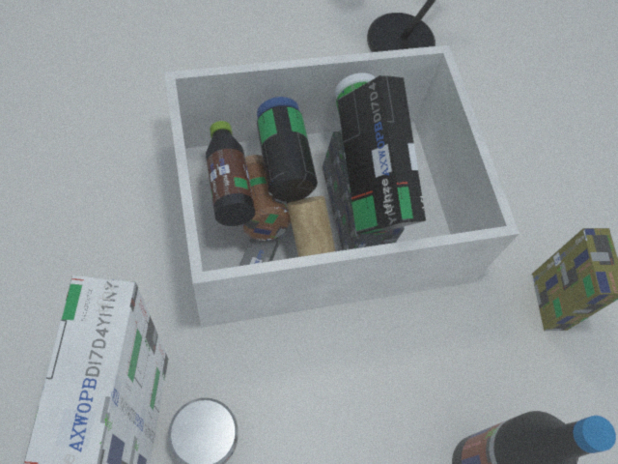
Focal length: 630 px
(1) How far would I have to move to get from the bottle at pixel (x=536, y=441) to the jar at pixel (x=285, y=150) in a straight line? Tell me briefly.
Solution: Looks like 44.2 cm.
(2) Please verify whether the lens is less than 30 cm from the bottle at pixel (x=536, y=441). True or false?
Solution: False.
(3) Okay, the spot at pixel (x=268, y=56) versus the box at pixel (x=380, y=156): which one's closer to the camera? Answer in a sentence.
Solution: The box at pixel (x=380, y=156) is in front.
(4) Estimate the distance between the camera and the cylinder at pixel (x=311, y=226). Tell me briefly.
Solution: Approximately 81.3 cm.
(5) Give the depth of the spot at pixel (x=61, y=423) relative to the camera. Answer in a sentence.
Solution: The depth is 51.7 cm.
